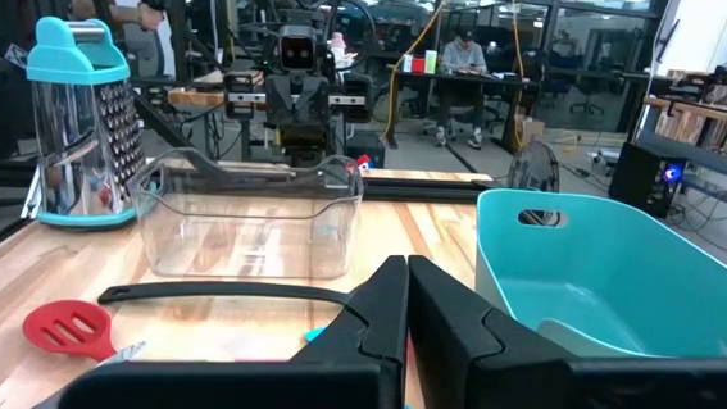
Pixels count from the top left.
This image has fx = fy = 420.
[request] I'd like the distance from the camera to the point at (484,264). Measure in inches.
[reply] 16.2 inches
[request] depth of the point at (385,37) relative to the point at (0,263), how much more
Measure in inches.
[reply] 145.0 inches
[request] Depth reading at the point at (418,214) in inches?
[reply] 26.9 inches
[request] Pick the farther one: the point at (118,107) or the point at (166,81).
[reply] The point at (166,81)
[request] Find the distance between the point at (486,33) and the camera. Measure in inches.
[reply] 166.2 inches
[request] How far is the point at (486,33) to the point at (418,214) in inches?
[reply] 162.3 inches
